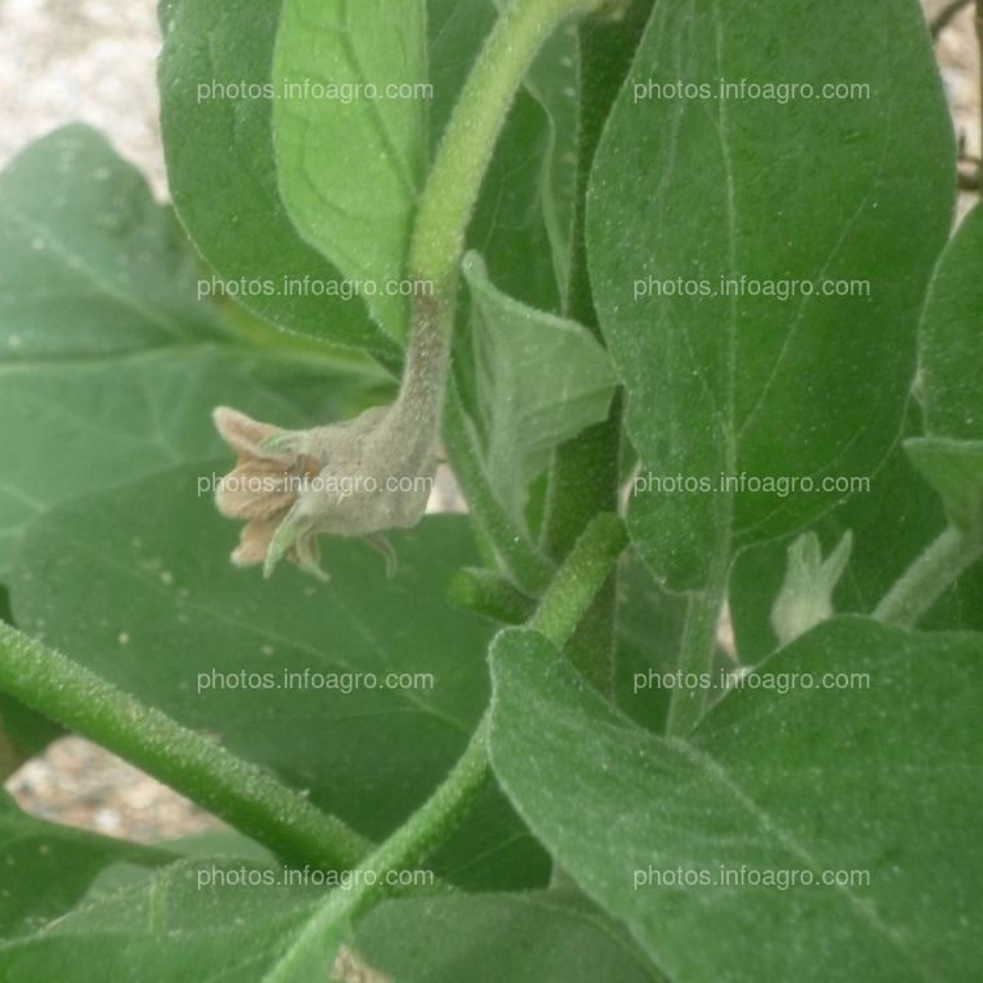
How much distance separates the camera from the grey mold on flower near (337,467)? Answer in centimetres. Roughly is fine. About 31 centimetres
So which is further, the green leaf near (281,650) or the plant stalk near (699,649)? The green leaf
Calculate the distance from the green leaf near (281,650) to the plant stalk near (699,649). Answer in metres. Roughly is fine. About 0.09 metres
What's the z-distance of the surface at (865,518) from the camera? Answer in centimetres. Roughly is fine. About 39 centimetres
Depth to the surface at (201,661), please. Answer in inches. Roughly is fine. About 16 inches
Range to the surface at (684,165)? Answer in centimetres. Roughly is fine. About 31 centimetres
